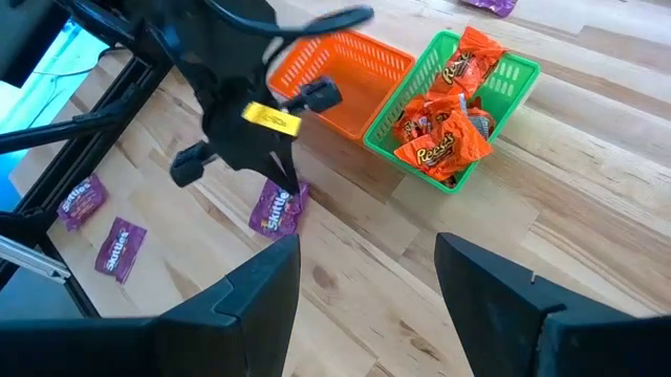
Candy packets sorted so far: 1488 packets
Operator: Work out how far the green bucket seen at (524, 72) is from the camera's viewpoint. I need it in meters.
Robot: 0.335
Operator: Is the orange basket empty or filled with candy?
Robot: The orange basket looks empty.
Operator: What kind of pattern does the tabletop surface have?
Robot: It has a wood-grain pattern made up of planks.
Operator: So how far is the spot at (652, 313) from the green bucket seen at (524, 72), in meters?
Robot: 0.243
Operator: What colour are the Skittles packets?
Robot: Purple
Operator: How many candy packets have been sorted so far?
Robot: So far, 1488 packets have been sorted.
